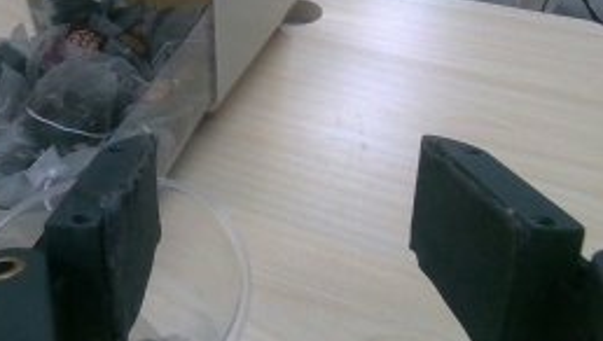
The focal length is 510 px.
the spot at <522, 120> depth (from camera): 33.0 centimetres
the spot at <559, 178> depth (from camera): 29.5 centimetres
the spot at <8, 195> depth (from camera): 18.7 centimetres
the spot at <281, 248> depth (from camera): 24.3 centimetres
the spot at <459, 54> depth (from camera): 38.1 centimetres
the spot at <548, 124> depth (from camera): 32.8 centimetres
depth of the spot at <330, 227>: 25.4 centimetres
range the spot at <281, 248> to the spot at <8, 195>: 12.1 centimetres
